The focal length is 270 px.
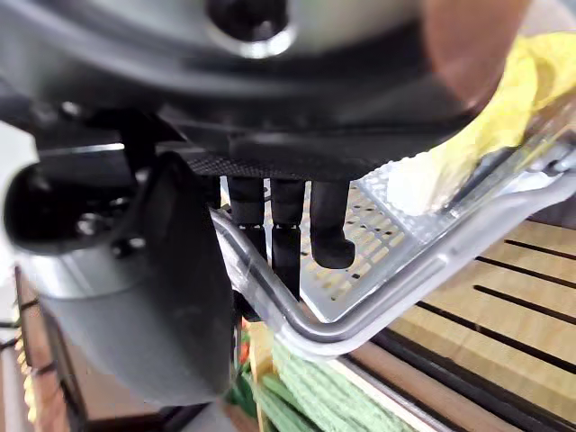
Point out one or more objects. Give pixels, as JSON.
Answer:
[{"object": "silver wire basket", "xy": [378, 305]}, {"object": "yellow leafy vegetable", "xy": [531, 98]}]

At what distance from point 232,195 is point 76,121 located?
0.092 metres

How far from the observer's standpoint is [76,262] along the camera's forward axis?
0.040 metres

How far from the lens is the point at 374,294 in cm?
11.2

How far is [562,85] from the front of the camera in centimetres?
15.9

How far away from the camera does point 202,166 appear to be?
0.233 ft

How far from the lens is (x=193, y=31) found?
0.035 meters

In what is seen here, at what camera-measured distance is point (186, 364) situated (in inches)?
2.56

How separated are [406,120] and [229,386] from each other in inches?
3.65

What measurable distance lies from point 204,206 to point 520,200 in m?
0.105

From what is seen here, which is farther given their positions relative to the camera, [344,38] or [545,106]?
[545,106]

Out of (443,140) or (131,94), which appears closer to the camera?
(131,94)

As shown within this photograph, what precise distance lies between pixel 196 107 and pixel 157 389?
67mm

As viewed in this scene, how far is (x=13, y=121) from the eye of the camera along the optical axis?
0.043 m

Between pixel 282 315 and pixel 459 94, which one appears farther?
pixel 282 315

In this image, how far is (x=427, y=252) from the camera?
0.106m

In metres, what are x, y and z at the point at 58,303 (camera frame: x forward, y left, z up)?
(0.044, 0.038, -0.014)

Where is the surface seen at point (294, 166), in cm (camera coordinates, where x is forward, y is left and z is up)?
(7.0, -0.1, 1.3)
